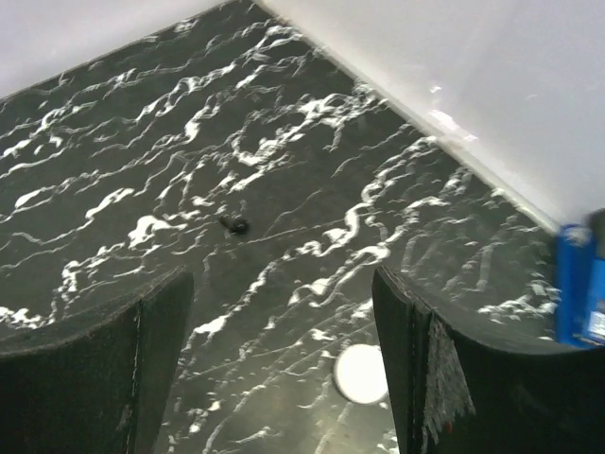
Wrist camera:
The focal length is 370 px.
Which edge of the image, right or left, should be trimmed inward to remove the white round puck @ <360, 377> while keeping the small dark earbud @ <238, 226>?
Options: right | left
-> right
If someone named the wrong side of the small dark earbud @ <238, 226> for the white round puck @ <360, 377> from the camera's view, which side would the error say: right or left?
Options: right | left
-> left
